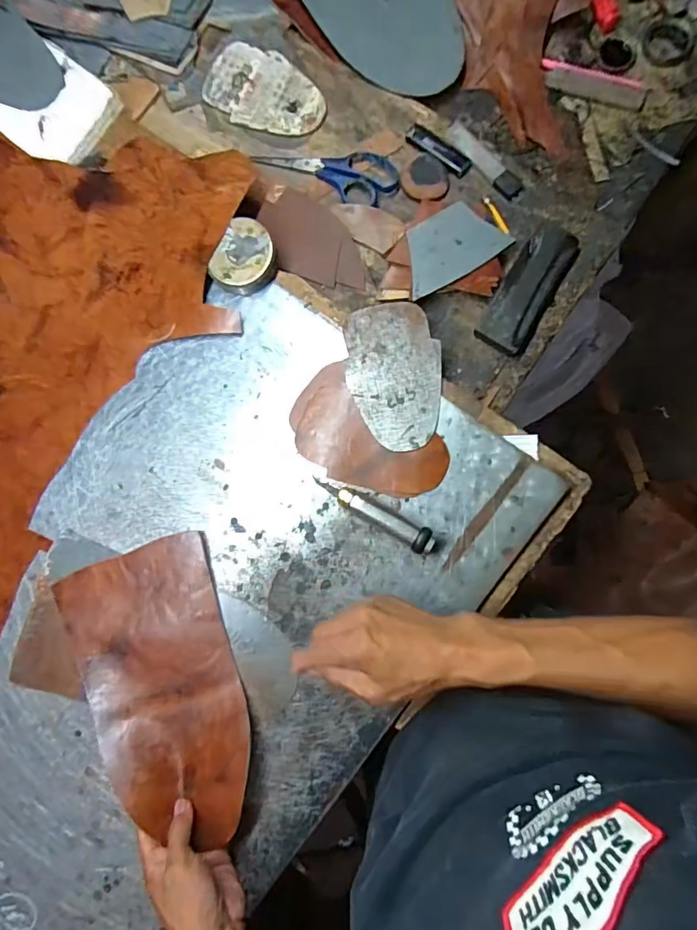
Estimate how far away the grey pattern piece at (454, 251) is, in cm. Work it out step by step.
Edges: (411, 297), (513, 237)
Physical size: about 13.0 cm
Apparent size = sqrt((513 - 411)^2 + (297 - 237)^2) = 118 px
Focal length: about 470 px
Depth = focal length * physical size / apparent size = 470 * 13.0 / 118 = 51.8 cm
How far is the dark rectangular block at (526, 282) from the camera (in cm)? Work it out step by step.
Edges: (561, 228), (495, 348)
Physical size: about 15.2 cm
Apparent size = sqrt((561 - 495)^2 + (348 - 228)^2) = 137 px
Depth = focal length * physical size / apparent size = 470 * 15.2 / 137 = 52.1 cm
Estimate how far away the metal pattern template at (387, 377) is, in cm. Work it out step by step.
Edges: (391, 302), (395, 453)
Physical size: about 15.9 cm
Apparent size = sqrt((395 - 391)^2 + (453 - 302)^2) = 151 px
Depth = focal length * physical size / apparent size = 470 * 15.9 / 151 = 49.5 cm
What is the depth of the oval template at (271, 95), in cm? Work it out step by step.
Edges: (206, 76), (326, 114)
Physical size: about 15.4 cm
Apparent size = sqrt((326 - 206)^2 + (114 - 76)^2) = 126 px
Depth = focal length * physical size / apparent size = 470 * 15.4 / 126 = 57.4 cm
